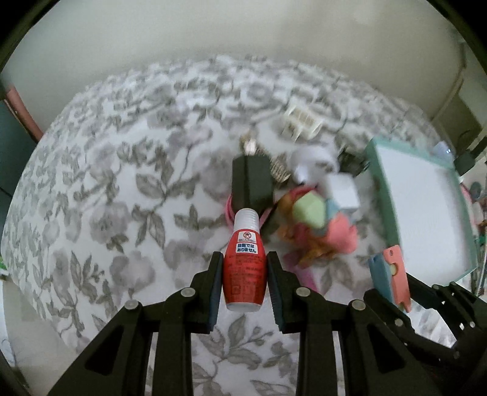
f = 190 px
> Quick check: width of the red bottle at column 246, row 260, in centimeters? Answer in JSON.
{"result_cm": 2.5}
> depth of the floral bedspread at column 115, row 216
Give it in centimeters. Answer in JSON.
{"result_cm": 16.7}
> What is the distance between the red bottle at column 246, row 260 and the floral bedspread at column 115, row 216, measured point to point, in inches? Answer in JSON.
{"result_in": 6.1}
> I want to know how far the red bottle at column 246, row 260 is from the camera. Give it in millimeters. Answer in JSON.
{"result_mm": 101}
